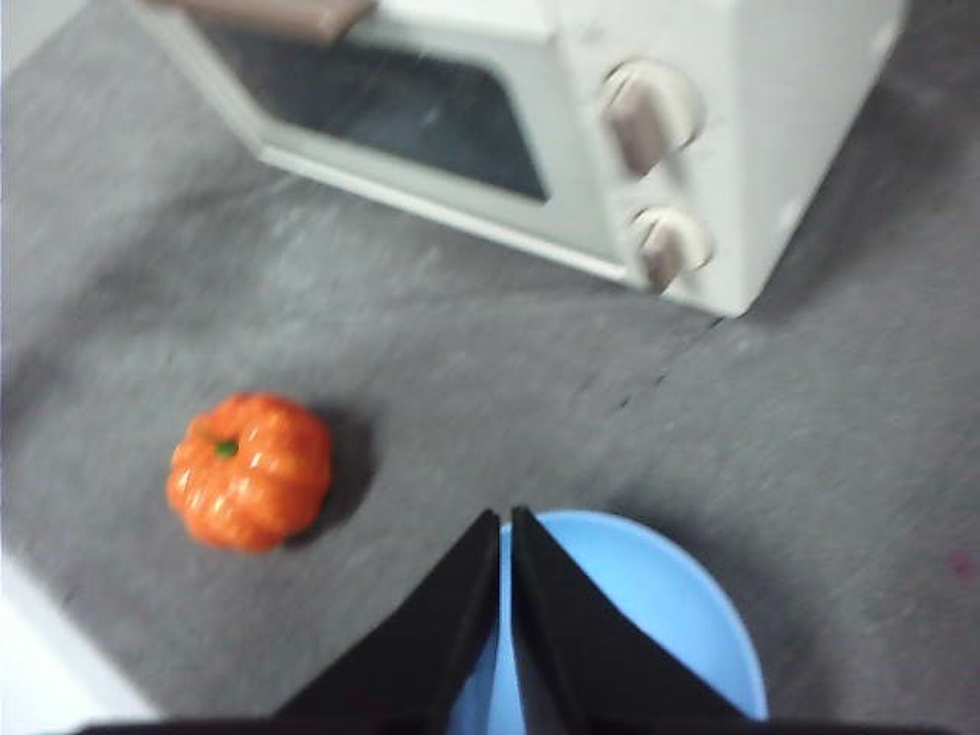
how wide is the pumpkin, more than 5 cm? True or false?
True
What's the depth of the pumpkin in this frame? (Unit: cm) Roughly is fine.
34
